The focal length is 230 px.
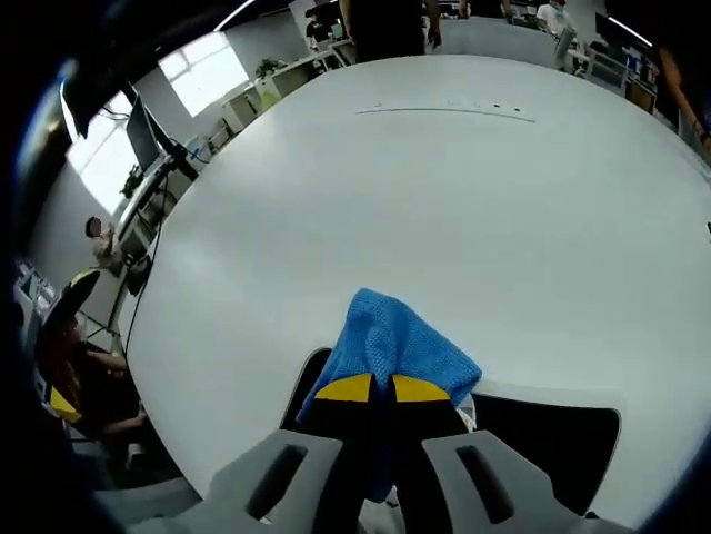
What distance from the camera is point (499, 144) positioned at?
0.703 ft

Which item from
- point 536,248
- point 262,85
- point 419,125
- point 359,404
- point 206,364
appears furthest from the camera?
point 262,85

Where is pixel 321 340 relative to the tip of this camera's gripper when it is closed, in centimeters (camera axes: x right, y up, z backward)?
(-4.4, 0.6, -3.1)

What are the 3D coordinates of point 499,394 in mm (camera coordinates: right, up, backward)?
(77, -72, -107)

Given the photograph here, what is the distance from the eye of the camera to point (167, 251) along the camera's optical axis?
33.6 cm

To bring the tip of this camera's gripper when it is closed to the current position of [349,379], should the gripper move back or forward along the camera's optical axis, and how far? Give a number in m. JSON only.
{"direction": "back", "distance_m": 0.031}

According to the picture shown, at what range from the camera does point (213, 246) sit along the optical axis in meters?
0.267

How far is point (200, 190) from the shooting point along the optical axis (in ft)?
1.395

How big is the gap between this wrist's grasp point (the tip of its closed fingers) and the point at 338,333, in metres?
0.046

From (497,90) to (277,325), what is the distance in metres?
0.529

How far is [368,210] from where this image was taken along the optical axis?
210mm

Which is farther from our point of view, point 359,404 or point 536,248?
point 536,248

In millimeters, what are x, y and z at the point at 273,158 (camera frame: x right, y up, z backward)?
(-160, 192, -345)

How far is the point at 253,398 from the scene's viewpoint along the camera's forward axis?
0.486ft

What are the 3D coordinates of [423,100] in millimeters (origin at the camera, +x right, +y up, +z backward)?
(98, 294, -318)

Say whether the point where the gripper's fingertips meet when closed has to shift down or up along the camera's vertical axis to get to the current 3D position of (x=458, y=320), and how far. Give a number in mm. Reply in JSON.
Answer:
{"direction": "up", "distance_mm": 23}

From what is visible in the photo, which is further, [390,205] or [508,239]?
[390,205]

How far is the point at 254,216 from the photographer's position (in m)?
0.265

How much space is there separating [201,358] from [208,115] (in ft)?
15.633

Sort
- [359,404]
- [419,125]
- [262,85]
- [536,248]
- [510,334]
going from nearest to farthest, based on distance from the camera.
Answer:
1. [359,404]
2. [510,334]
3. [536,248]
4. [419,125]
5. [262,85]

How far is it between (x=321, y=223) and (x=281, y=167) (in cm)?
16.9

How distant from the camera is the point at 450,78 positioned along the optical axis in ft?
1.222

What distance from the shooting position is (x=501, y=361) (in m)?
0.117

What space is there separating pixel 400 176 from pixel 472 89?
31.9 centimetres

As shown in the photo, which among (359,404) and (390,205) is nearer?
(359,404)

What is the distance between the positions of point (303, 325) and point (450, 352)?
0.110 meters

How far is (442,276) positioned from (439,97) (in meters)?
0.357
